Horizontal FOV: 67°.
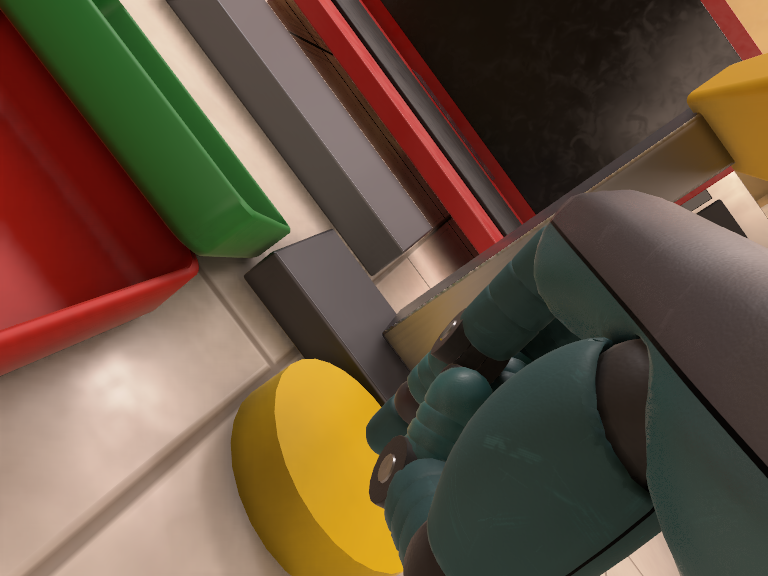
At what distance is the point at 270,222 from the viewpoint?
23.1cm

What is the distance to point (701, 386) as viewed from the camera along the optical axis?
6.4cm

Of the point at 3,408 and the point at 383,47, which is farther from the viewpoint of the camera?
the point at 383,47

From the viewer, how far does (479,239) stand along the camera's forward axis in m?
0.62

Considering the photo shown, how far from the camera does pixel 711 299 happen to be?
2.84 inches

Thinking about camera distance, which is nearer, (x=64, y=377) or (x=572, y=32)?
(x=64, y=377)

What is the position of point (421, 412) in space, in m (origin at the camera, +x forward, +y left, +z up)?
(0.136, -0.009, -0.029)

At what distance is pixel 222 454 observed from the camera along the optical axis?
0.655ft

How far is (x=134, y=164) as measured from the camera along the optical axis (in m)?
0.19

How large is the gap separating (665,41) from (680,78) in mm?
68

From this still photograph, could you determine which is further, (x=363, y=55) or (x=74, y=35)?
(x=363, y=55)

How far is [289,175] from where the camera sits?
0.41 metres

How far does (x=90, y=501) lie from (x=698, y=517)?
0.14m

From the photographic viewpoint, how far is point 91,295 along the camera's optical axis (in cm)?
18.8

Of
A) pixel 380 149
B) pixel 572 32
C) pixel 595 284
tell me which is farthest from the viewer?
pixel 572 32

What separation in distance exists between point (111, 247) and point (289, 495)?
108 millimetres

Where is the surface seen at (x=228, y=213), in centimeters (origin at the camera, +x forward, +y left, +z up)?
(19.2, 5.1, 2.5)

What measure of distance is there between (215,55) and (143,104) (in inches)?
10.08

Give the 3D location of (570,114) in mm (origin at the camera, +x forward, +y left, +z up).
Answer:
(1059, -341, 317)

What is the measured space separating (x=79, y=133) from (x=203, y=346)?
88 millimetres

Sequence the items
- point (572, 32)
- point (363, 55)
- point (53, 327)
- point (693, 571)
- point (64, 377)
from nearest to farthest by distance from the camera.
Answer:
point (693, 571), point (53, 327), point (64, 377), point (363, 55), point (572, 32)

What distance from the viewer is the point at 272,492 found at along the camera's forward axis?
189 millimetres

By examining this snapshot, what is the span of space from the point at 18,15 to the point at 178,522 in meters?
0.17
